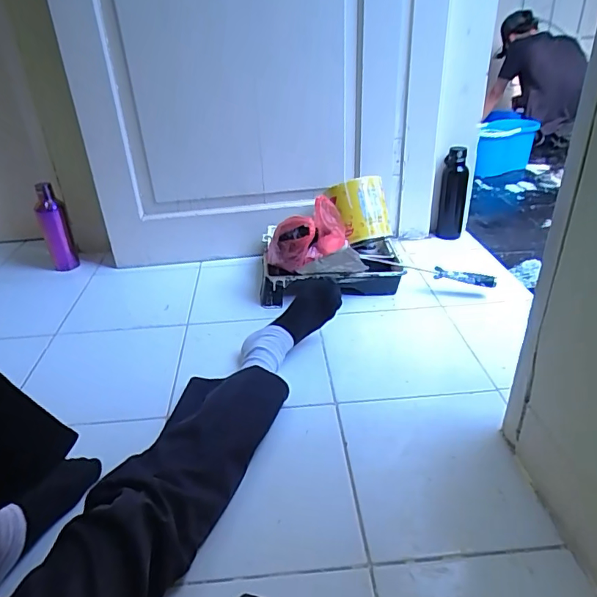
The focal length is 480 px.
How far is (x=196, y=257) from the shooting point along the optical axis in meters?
1.35

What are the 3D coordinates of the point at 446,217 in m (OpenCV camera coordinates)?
(0.459, -0.252, 1.495)

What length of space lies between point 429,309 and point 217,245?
0.60m

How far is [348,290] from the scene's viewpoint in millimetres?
1157

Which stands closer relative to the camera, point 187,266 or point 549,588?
point 549,588

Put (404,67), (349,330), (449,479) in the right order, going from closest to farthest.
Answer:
(449,479) < (349,330) < (404,67)

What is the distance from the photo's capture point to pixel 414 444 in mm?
786

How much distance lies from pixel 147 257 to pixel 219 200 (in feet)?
0.83

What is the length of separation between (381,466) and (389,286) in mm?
502

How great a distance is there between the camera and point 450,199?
1452mm

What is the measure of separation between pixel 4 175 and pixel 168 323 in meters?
0.64

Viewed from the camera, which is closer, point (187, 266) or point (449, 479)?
point (449, 479)

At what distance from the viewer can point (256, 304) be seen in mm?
1179

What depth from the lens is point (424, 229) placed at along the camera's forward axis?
4.833 feet

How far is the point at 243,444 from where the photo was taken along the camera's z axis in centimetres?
74.9

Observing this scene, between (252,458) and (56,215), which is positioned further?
(56,215)

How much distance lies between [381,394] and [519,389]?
0.24m

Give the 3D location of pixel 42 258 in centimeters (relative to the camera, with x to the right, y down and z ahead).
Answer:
(-72.6, -11.3, 136.8)

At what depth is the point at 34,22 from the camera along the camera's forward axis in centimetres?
109.4

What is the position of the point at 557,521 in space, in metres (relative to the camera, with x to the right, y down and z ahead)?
(0.346, 0.299, 0.645)

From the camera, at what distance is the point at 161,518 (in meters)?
0.55

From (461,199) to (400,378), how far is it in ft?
2.46

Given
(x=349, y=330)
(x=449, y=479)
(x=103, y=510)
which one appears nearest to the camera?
(x=103, y=510)
